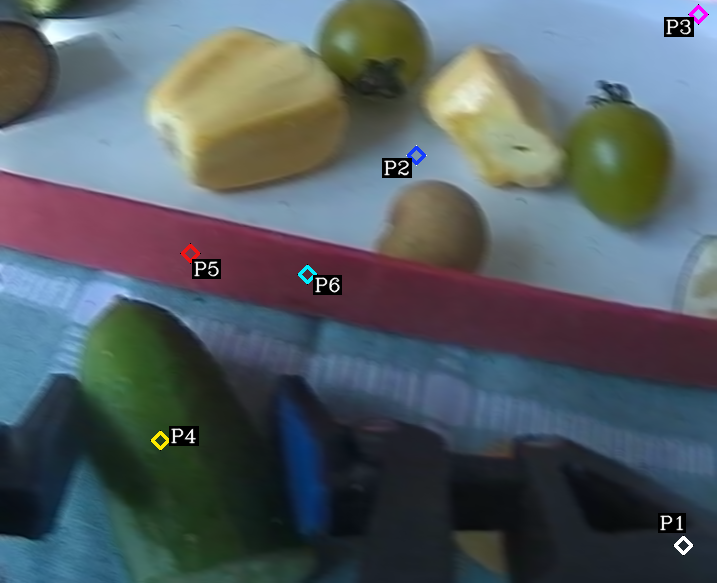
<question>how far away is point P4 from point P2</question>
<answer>Roughly 5.2in.</answer>
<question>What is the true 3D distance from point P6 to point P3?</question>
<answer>Roughly 9.5in.</answer>
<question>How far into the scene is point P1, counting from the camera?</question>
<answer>Roughly 2.9in.</answer>
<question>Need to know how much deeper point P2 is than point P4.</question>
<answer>Roughly 4.0in.</answer>
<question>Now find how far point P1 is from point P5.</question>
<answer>Roughly 5.1in.</answer>
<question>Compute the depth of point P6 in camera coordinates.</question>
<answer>Roughly 6.8in.</answer>
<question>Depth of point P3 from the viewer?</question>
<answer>Roughly 11.9in.</answer>
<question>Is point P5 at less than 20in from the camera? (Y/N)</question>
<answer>Y.</answer>
